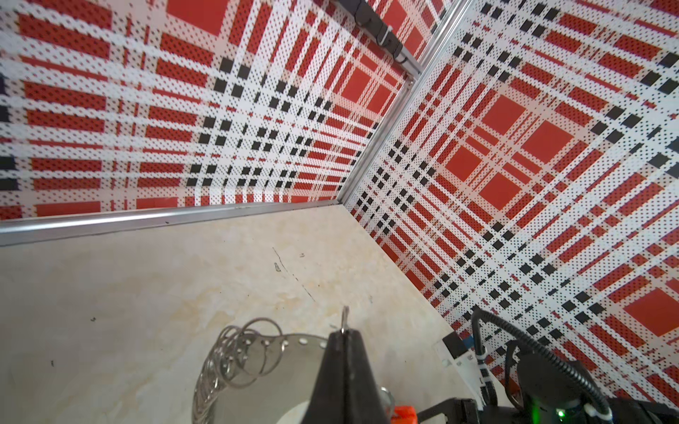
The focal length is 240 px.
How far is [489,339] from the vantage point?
26.37 inches

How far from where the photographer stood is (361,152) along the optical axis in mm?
815

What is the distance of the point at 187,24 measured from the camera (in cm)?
32.3

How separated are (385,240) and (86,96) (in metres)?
0.750

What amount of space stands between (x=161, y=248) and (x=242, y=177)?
0.232m

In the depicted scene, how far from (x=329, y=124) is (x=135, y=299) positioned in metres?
0.514

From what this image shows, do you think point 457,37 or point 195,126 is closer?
point 195,126

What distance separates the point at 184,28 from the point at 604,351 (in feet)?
3.236

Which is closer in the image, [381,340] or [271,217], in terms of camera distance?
[381,340]

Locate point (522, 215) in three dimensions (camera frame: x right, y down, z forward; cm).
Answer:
(44.8, 1.4, 60.2)

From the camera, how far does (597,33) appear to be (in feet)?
1.641

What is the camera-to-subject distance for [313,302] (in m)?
0.479

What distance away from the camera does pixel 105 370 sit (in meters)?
0.266

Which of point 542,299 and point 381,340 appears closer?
point 381,340

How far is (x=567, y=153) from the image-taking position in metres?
0.543

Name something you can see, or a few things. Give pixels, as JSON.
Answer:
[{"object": "split rings", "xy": [235, 352]}]

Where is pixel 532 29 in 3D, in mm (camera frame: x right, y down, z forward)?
(441, -398, 560)

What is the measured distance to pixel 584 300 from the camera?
0.548m
